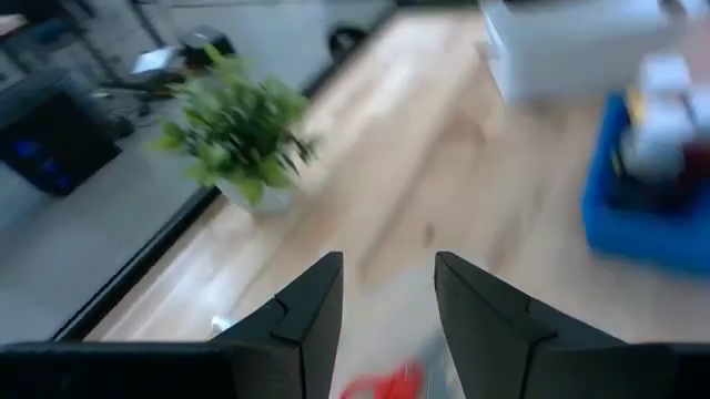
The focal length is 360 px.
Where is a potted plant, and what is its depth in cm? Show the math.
Location: (237, 132)
Endpoints: (181, 101), (293, 161)
Span in pixels = √((293 - 181)² + (161 - 101)²) = 127 px
Real span ≈ 13.3 cm
Depth = focal length × real span / span in pixels = 360 × 13.3 / 127 = 37.7 cm
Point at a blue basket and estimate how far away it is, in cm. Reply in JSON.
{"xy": [667, 239], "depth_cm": 23.7}
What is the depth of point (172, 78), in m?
3.075
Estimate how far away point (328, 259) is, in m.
0.097
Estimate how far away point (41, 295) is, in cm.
173.4
